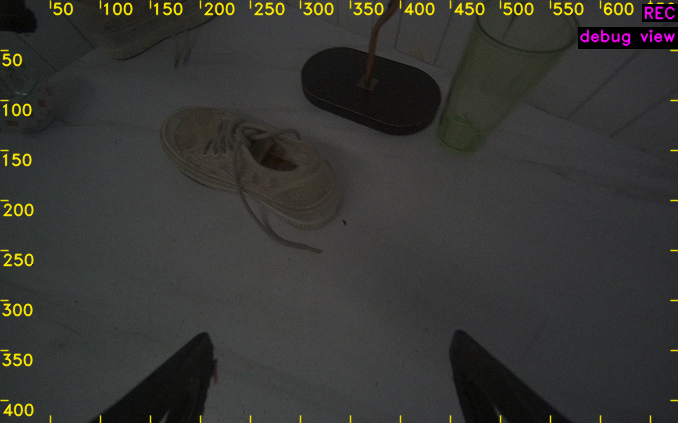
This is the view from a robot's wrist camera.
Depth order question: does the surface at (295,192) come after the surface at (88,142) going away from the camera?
no
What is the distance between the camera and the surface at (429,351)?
23.3 centimetres
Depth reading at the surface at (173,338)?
24.6 centimetres
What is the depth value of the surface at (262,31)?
47.0 centimetres
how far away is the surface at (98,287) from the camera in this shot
26.9 centimetres
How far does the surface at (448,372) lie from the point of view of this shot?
22.6 centimetres
